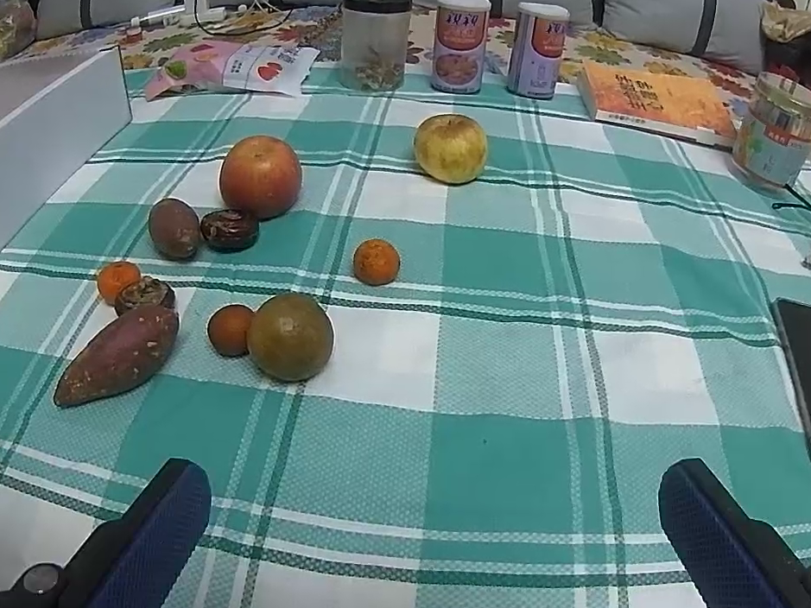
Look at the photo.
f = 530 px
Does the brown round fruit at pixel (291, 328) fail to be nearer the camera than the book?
No
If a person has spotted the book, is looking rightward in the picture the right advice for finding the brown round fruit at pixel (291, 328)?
No
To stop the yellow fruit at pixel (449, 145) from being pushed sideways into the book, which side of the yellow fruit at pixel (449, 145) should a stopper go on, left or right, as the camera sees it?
Right
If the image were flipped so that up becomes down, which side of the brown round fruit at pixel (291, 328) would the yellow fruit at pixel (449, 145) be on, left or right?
Right
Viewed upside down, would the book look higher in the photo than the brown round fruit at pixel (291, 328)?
No
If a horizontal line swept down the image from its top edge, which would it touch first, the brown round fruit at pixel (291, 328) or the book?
The book
